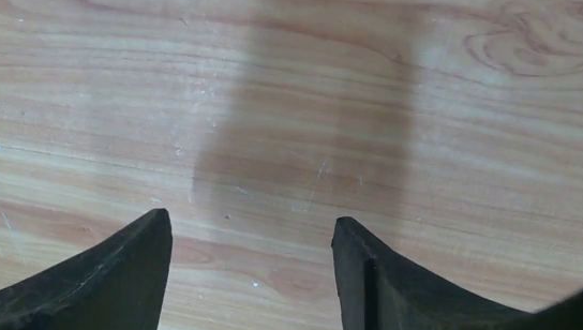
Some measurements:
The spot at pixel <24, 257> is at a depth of 0.186 m.
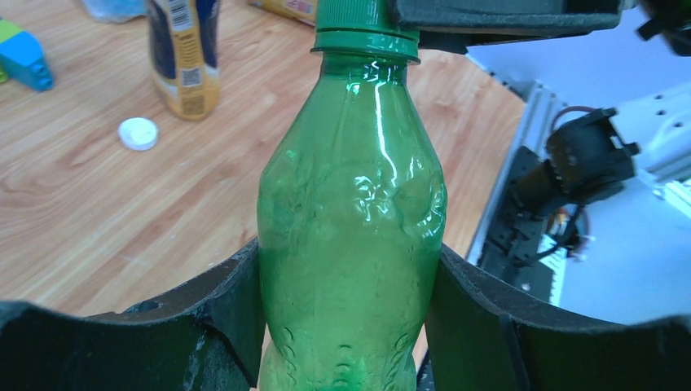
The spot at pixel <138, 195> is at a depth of 0.308 m.
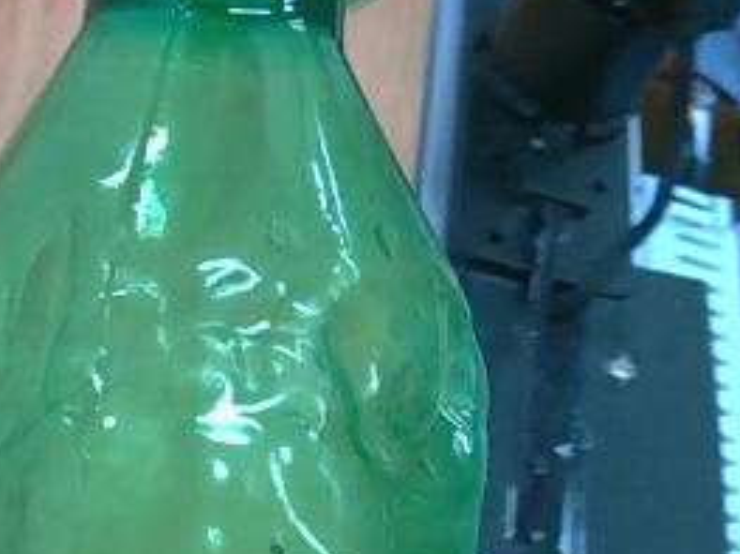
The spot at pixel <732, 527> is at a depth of 0.425 m.
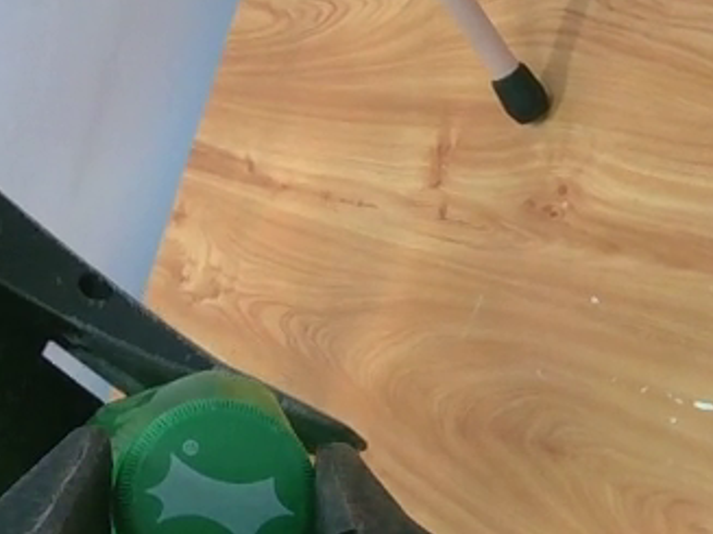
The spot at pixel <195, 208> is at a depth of 0.738 m.
